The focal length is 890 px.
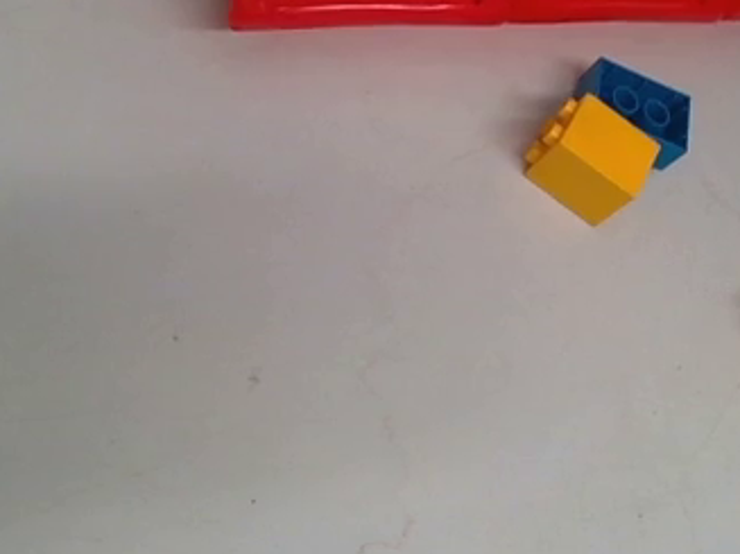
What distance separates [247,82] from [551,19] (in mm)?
137

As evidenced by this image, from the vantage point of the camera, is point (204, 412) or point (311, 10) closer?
point (204, 412)

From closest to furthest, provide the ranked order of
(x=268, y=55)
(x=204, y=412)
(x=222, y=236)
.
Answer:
1. (x=204, y=412)
2. (x=222, y=236)
3. (x=268, y=55)

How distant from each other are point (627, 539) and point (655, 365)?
7.1 centimetres

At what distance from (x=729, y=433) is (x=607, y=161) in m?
0.12

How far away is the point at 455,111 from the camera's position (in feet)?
1.24

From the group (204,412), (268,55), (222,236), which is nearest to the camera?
(204,412)

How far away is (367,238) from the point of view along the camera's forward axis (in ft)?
1.13

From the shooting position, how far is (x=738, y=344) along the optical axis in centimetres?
38.7

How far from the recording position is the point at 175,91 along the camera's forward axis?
33.9 centimetres

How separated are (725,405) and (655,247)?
0.236 ft

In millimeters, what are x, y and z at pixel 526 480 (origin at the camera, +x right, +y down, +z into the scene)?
(57, 74, 334)

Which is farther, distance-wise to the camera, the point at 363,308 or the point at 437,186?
the point at 437,186

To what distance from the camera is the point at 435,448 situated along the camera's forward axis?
327mm

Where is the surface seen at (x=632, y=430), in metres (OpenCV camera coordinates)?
(0.103, 0.060, 0.356)

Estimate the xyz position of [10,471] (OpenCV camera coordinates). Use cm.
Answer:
(-11.0, 5.9, 27.9)

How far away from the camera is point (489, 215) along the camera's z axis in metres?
0.37

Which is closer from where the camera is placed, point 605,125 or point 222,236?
point 222,236

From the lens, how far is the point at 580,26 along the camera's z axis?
0.42 m

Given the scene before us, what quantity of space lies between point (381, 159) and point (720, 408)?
0.572ft

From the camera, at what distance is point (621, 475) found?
348 millimetres

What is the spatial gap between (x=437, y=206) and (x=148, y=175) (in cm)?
11.5

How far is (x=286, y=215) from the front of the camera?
1.106 feet
